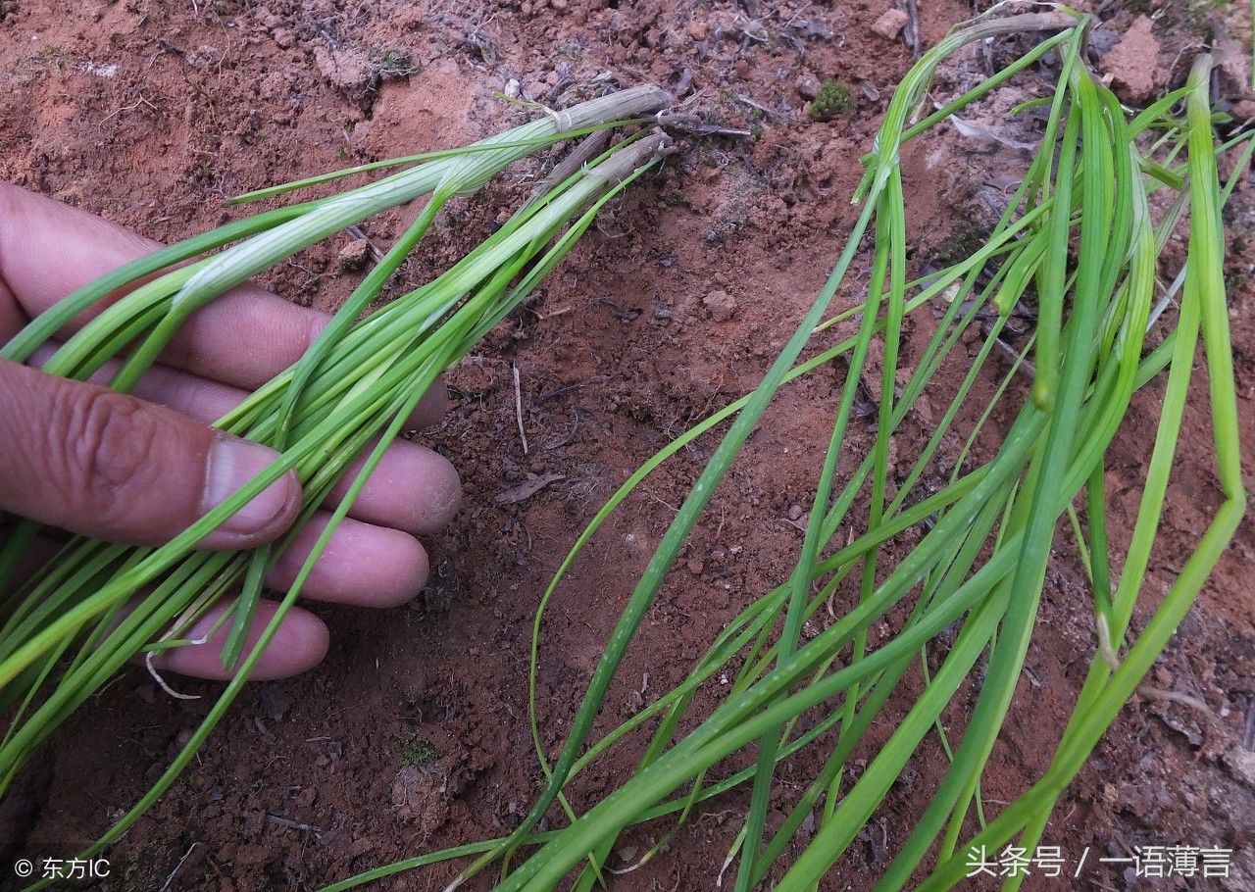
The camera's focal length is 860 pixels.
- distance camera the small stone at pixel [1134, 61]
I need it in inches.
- Looks like 8.0 in.
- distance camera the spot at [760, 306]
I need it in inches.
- Looks like 7.8 in.
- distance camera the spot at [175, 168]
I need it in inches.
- Looks like 7.8 in.
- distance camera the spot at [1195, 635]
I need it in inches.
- Looks like 7.0 in.
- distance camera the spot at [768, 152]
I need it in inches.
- Looks like 8.1 in.
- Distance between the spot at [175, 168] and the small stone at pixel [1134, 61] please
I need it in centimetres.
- Around 22.6 cm.
